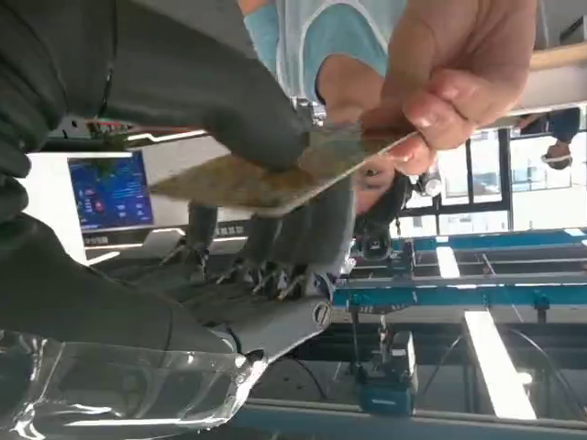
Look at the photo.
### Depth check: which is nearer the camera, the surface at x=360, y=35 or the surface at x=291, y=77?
The surface at x=360, y=35.

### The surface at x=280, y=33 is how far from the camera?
~721 mm.

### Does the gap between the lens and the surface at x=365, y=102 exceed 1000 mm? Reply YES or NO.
NO.

